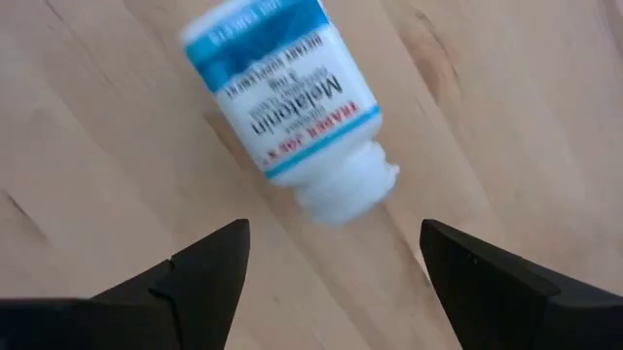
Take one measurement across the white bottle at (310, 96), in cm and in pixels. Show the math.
Physical size ≈ 4.5 cm
Edge pixels: (241, 140), (357, 67)
Size in pixels = √((357 − 241)² + (140 − 67)²) = 137 px
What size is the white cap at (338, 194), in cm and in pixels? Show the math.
Physical size ≈ 3.4 cm
Edge pixels: (309, 214), (386, 163)
Size in pixels = √((386 − 309)² + (214 − 163)²) = 92 px
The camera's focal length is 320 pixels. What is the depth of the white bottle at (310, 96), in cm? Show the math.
Distance from the camera = focal length × physical size ÷ size in pixels = 320 × 4.5 ÷ 137 = 10.5 cm
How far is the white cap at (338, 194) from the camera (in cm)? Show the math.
Distance from the camera = focal length × physical size ÷ size in pixels = 320 × 3.4 ÷ 92 = 11.8 cm
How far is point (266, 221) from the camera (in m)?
0.151
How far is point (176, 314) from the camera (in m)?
0.059
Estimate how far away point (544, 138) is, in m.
0.153
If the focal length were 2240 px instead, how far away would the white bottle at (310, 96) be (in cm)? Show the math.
Distance from the camera = focal length × physical size ÷ size in pixels = 2240 × 4.5 ÷ 137 = 73.6 cm
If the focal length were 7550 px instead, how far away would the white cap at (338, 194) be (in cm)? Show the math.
Distance from the camera = focal length × physical size ÷ size in pixels = 7550 × 3.4 ÷ 92 = 279.0 cm
